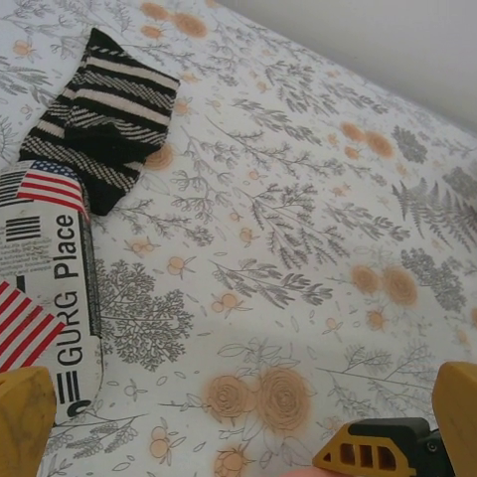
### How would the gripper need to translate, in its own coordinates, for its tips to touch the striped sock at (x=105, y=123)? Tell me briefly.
I'd say 106 millimetres left, 22 millimetres up and 244 millimetres forward.

